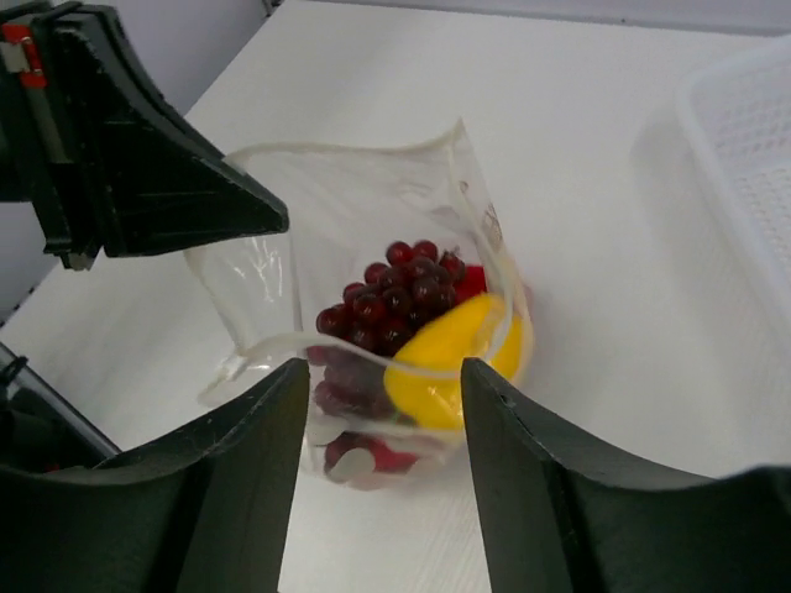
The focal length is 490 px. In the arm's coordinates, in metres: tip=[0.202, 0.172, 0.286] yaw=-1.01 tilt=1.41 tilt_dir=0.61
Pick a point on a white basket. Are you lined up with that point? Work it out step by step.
White basket: at (734, 104)
Spot straight below the gripper: (488, 498)
Gap right in the picture: about 0.238 m
Gap up in the picture: about 0.280 m
Picture right, in the arm's axes = (cos(yaw), sin(yaw)) = (cos(-1.01), sin(-1.01)) = (0.532, -0.847)
Picture up, in the arm's axes = (-sin(yaw), cos(yaw)) = (0.847, 0.532)
Move = gap right * picture right + gap up * picture up = 0.238 * (0.532, -0.847) + 0.280 * (0.847, 0.532) = (0.364, -0.053) m
Goal = tip + move = (0.202, 0.172) + (0.364, -0.053) = (0.566, 0.119) m
Length of the move = sqrt(0.364^2 + (-0.053)^2) = 0.368 m
Lined up (within 0.02 m)? 0.368 >= 0.02, so no
